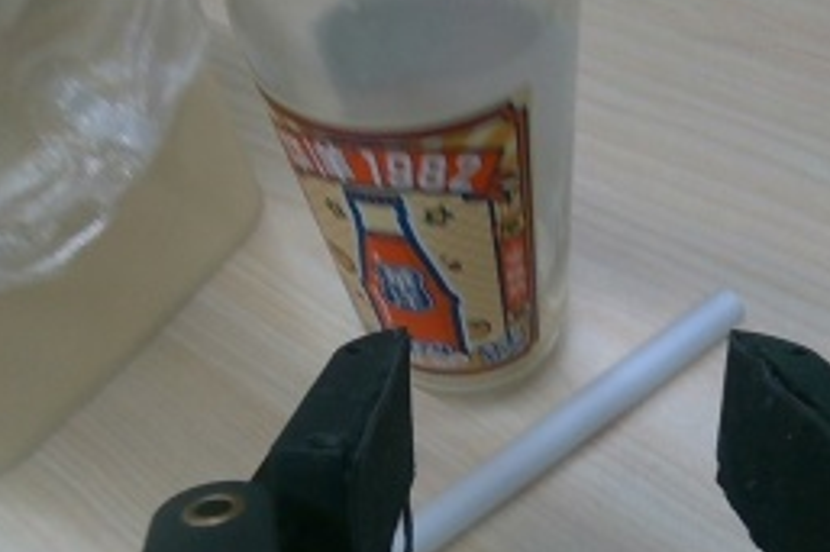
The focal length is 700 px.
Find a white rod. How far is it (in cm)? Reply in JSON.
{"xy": [699, 327], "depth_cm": 20.9}
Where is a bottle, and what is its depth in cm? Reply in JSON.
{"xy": [408, 43], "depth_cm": 11.2}
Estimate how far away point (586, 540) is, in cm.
18.8
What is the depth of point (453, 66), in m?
0.114
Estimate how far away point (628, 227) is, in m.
0.241
